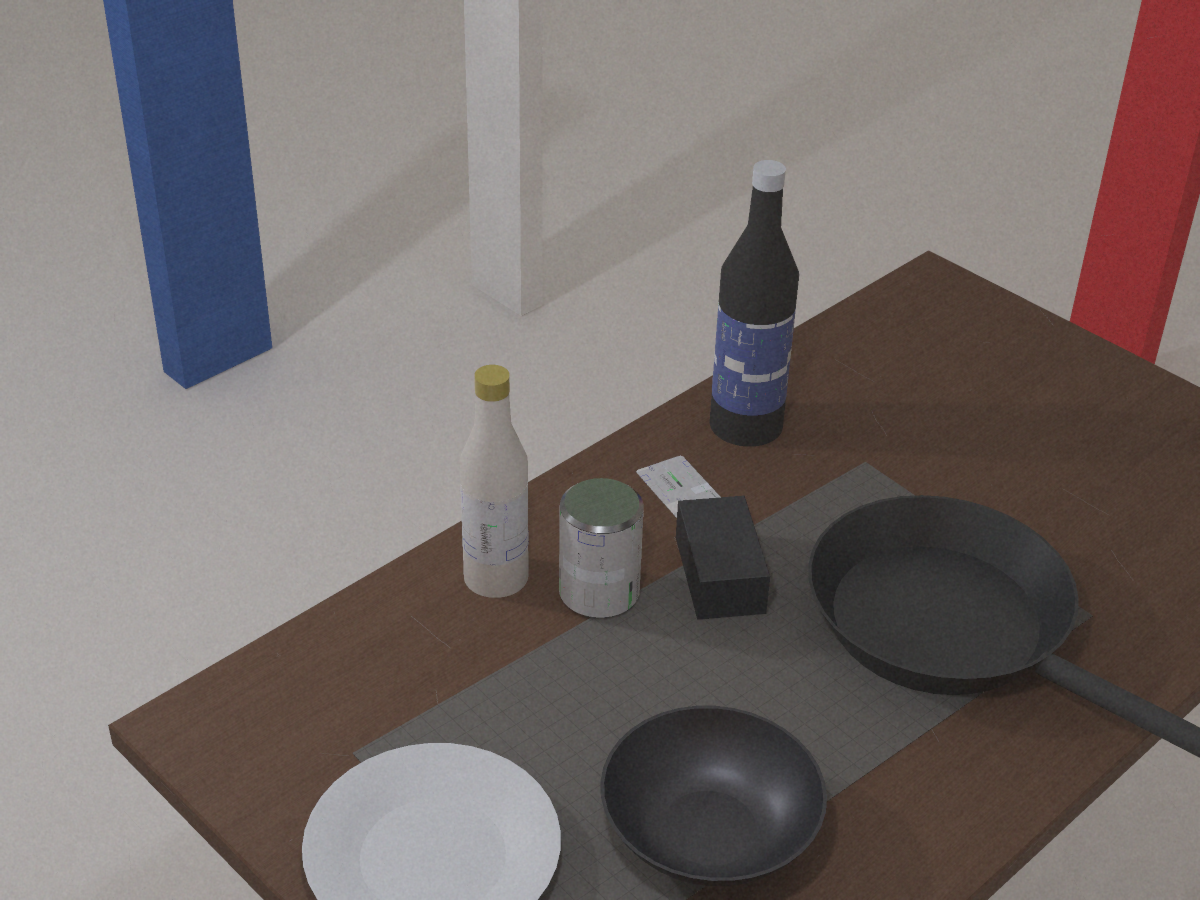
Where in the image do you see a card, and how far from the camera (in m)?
(676, 482), 1.770 m

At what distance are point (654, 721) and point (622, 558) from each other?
0.17 metres

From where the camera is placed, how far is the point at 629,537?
1563 mm

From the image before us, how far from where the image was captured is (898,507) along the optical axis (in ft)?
5.54

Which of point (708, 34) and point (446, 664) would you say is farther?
point (708, 34)

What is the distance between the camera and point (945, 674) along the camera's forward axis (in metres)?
1.56

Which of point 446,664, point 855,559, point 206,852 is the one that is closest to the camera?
point 446,664

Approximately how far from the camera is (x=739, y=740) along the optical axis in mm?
1466

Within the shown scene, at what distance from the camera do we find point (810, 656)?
5.199 ft

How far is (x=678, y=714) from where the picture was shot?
4.798 ft

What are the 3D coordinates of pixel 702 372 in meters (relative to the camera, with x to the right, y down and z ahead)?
(0.172, -0.130, 2.998)

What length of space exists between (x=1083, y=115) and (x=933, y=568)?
232.7 cm

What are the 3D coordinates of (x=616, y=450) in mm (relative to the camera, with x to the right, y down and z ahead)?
(17, 1, 1809)

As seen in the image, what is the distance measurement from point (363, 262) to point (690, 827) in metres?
1.99

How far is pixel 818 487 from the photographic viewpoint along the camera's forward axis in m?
1.77

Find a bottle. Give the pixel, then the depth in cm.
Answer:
(755, 321), 172.2 cm

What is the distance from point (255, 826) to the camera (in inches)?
56.08

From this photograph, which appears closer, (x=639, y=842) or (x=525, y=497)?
(x=639, y=842)

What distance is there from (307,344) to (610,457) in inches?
53.16
